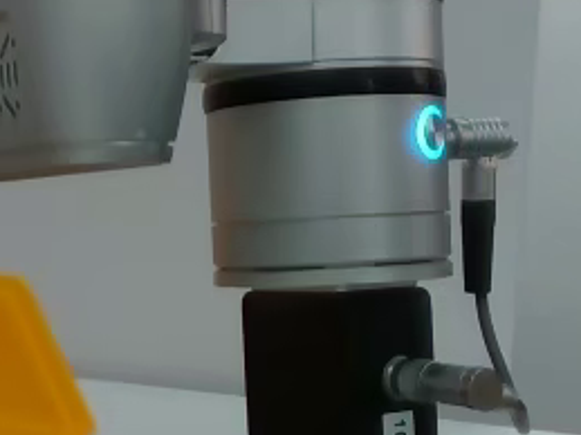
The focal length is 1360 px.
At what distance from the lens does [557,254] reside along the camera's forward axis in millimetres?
2505

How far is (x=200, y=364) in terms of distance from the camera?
0.88 metres

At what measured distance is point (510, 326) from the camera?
843 mm

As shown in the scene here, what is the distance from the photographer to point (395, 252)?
11.43 inches

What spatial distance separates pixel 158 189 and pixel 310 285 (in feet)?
1.94

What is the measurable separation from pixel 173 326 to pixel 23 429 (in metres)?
0.34

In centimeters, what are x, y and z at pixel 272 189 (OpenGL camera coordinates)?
(-0.4, 0.6, -29.1)

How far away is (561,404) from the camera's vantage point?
2525 mm

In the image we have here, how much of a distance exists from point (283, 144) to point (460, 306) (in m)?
0.57

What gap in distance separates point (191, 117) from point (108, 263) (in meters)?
0.11

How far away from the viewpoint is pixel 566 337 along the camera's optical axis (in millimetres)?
2513

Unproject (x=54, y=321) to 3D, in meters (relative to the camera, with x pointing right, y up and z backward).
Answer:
(-0.155, -0.069, -0.895)

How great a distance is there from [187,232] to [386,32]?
1.935 feet

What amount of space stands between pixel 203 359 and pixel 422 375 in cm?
59.4

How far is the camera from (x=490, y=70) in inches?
32.73

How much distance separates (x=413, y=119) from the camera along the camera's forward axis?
0.963 feet

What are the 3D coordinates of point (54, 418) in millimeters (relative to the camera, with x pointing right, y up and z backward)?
(-95, -81, -544)

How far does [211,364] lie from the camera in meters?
0.88
